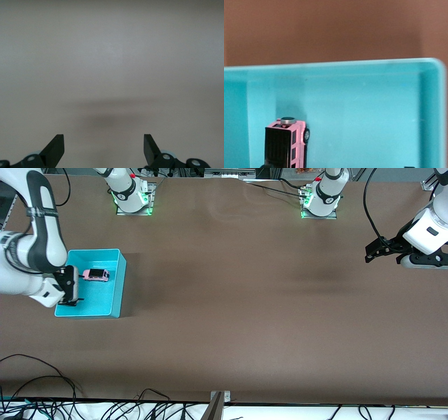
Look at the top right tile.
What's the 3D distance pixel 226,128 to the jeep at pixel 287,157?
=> 11.9 cm
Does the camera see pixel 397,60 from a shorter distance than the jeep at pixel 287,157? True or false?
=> true
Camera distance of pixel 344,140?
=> 34.5 cm
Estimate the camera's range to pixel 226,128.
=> 35.3 cm
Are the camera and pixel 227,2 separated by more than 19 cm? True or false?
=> true
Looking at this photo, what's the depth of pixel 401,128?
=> 31.9 cm
